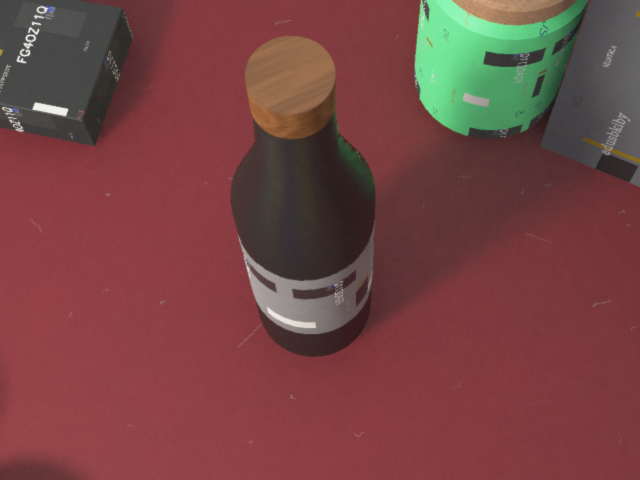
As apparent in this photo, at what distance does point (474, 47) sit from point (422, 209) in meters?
0.105

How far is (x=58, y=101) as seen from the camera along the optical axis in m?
0.578

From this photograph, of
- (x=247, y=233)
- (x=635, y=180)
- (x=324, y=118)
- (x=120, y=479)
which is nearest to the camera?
(x=324, y=118)

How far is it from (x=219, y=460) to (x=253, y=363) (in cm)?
5.3

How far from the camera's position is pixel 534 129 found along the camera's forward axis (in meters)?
0.597

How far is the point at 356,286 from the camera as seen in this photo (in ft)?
1.569

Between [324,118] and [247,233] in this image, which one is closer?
[324,118]

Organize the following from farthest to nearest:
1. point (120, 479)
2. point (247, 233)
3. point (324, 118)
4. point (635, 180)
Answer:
point (635, 180), point (120, 479), point (247, 233), point (324, 118)

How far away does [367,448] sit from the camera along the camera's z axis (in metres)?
0.532

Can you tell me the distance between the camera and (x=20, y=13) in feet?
1.970

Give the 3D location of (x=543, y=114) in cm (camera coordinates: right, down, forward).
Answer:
(12.5, -7.0, 59.0)

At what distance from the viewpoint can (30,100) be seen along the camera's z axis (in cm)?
57.8

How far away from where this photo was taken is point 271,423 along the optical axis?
538 millimetres

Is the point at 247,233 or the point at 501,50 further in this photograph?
the point at 501,50

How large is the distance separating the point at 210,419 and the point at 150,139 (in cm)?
16.7

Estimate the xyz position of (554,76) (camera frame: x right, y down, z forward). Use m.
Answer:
(0.122, -0.085, 0.550)

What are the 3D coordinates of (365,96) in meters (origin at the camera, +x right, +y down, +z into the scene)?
(0.026, -0.083, 0.609)

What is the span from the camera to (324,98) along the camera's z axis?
34.5 cm

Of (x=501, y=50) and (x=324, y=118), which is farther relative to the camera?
(x=501, y=50)

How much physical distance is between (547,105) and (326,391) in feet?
0.653

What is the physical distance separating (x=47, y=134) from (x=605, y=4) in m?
0.316

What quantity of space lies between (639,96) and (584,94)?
29mm

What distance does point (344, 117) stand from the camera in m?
0.604
